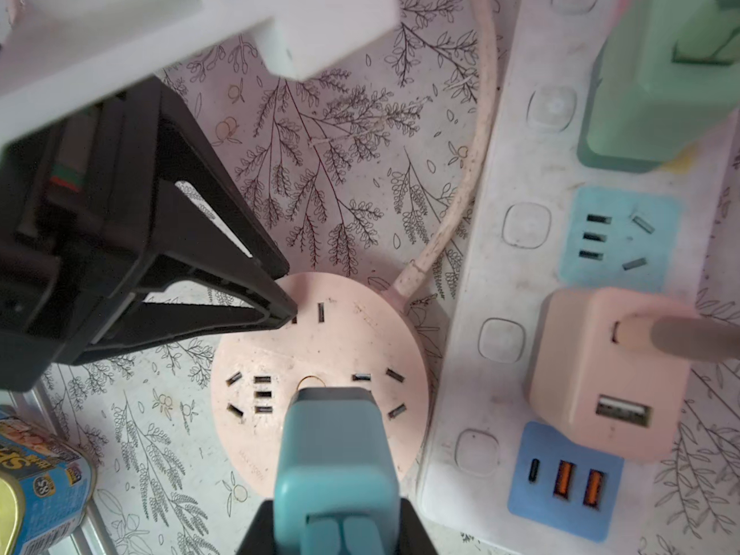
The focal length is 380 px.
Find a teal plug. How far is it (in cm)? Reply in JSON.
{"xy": [338, 489], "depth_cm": 7.5}
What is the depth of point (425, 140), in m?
0.186
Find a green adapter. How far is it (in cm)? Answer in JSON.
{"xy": [676, 63], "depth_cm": 9.5}
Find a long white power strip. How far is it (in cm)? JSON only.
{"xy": [539, 189], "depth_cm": 14.5}
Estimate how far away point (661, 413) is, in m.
0.095
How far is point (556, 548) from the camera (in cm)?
14.1
